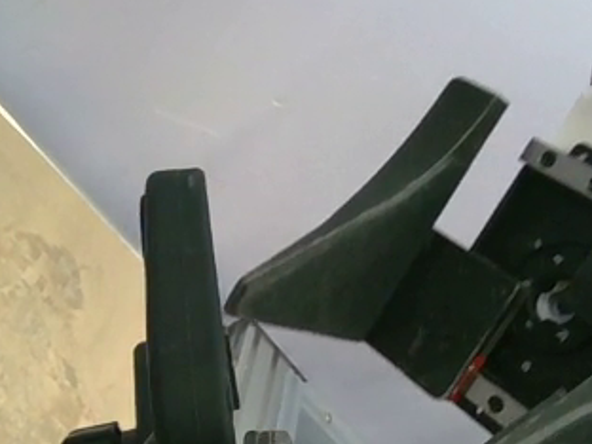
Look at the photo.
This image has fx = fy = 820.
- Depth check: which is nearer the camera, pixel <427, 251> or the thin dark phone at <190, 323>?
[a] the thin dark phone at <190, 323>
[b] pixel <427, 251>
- a
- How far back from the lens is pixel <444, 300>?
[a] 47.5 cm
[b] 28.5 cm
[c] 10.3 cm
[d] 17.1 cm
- b
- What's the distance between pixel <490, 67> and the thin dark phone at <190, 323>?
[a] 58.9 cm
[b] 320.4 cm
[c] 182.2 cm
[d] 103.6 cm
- a
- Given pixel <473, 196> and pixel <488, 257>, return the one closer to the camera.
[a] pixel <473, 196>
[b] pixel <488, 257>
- b
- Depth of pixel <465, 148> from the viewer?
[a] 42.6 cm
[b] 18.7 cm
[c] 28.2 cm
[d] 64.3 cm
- c
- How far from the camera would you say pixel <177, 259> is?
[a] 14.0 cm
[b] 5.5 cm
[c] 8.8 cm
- a
